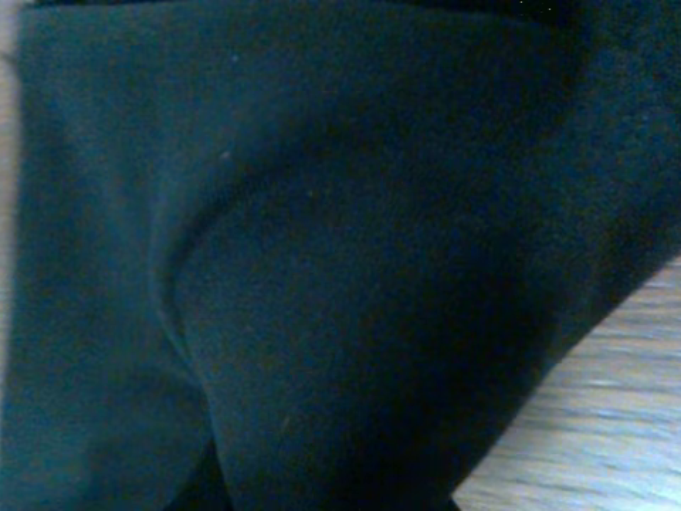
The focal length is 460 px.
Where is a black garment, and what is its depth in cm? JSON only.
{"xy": [356, 192], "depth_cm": 10.0}
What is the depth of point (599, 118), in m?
0.081
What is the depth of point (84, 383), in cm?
14.6
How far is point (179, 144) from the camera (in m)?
0.123
